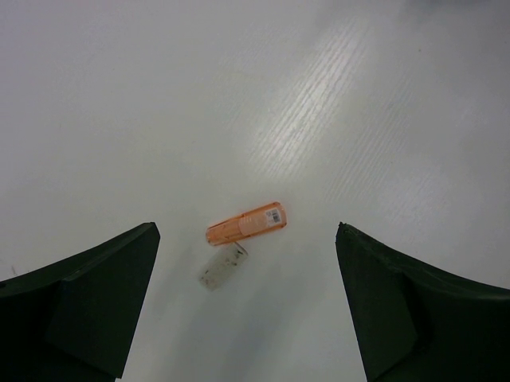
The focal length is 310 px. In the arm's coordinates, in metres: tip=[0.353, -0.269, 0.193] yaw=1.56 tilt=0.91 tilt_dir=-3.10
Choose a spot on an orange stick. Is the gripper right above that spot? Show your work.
Orange stick: pixel (245, 224)
Going straight down, the gripper lands at: (261, 215)
Offset right in the image: about -0.017 m
Offset up in the image: about -0.009 m
Image right, in the arm's axes = (cos(yaw), sin(yaw)) = (cos(1.56), sin(1.56)) = (0.011, 1.000)
Image up, in the arm's axes = (-sin(yaw), cos(yaw)) = (-1.000, 0.011)
Move = offset right * image right + offset up * image up = -0.017 * (0.011, 1.000) + (-0.009) * (-1.000, 0.011) = (0.009, -0.017) m
Target = tip + move = (0.353, -0.269) + (0.009, -0.017) = (0.362, -0.286) m
Distance to move = sqrt(0.009^2 + (-0.017)^2) = 0.019 m
Lined up (within 0.02 m)? 0.019 < 0.02, so yes
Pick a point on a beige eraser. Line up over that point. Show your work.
Beige eraser: pixel (221, 267)
Going straight down, the gripper lands at: (261, 215)
Offset right in the image: about -0.042 m
Offset up in the image: about -0.053 m
Image right, in the arm's axes = (cos(yaw), sin(yaw)) = (cos(1.56), sin(1.56)) = (0.011, 1.000)
Image up, in the arm's axes = (-sin(yaw), cos(yaw)) = (-1.000, 0.011)
Move = offset right * image right + offset up * image up = -0.042 * (0.011, 1.000) + (-0.053) * (-1.000, 0.011) = (0.053, -0.043) m
Target = tip + move = (0.353, -0.269) + (0.053, -0.043) = (0.406, -0.312) m
Distance to move = sqrt(0.053^2 + (-0.043)^2) = 0.068 m
Lined up already (within 0.02 m)? 0.068 >= 0.02, so no
